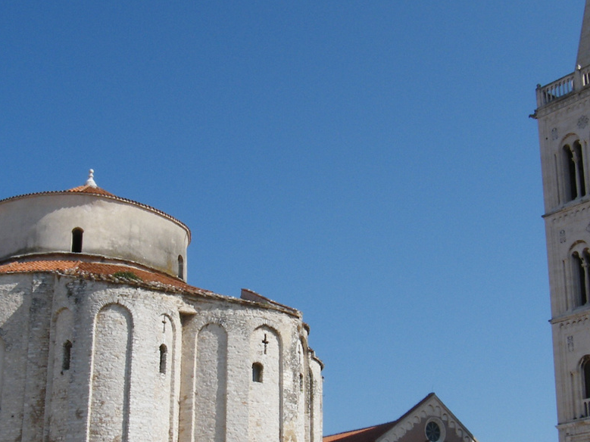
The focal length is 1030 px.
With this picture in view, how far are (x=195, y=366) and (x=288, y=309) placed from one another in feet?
11.3

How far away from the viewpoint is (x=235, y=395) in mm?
26411

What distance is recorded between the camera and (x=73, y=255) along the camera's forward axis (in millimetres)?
29588

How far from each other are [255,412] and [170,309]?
11.4ft

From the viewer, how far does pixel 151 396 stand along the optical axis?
25280 mm

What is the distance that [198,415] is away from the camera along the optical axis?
26079mm

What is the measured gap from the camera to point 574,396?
41.9 m

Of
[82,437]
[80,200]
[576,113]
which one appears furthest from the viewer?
[576,113]

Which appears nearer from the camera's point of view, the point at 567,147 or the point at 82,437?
the point at 82,437

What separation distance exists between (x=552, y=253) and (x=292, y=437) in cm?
2083

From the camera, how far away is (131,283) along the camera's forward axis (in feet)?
85.1

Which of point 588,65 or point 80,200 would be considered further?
point 588,65

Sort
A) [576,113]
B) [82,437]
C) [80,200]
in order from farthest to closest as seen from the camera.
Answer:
[576,113], [80,200], [82,437]

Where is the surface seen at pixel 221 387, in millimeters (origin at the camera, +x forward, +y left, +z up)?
(26477, 1907, -4335)

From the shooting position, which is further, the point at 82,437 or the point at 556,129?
the point at 556,129

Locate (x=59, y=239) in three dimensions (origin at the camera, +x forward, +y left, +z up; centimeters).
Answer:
(2995, 688, -55)

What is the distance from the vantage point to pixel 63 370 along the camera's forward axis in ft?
82.5

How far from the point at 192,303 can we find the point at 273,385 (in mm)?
3101

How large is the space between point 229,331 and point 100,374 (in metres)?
3.81

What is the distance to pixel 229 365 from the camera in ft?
87.4

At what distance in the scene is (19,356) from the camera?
84.0ft

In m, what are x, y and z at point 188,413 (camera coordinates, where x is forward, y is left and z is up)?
(25.99, 2.70, -4.92)

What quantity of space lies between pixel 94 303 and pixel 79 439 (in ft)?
11.1
